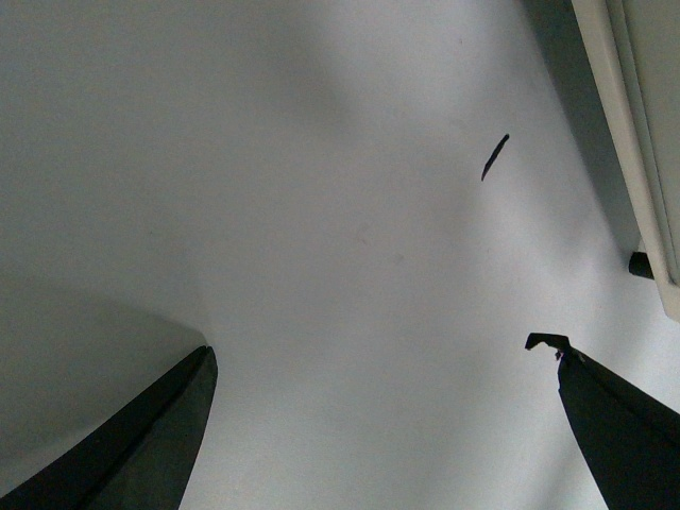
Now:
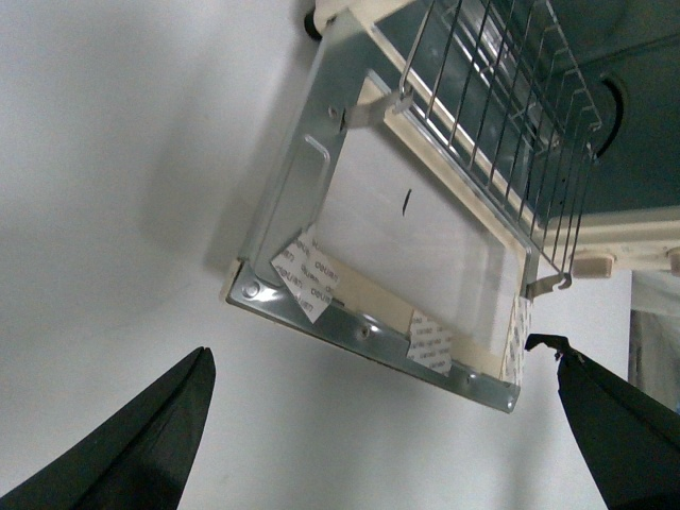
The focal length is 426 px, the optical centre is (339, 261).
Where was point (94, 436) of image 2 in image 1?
on the gripper
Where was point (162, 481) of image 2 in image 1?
on the gripper
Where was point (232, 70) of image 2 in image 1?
out of view
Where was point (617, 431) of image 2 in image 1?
on the gripper
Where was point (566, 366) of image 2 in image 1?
on the gripper
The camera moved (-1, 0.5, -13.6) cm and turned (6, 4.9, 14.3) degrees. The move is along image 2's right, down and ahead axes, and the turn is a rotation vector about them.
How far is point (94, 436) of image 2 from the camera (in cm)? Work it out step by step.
Match in image 1: it moves with the camera, so can't triangulate
Estimated depth ≈ 7.0 cm
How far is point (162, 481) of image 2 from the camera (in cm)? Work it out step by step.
Match in image 1: it moves with the camera, so can't triangulate
Estimated depth ≈ 7.8 cm
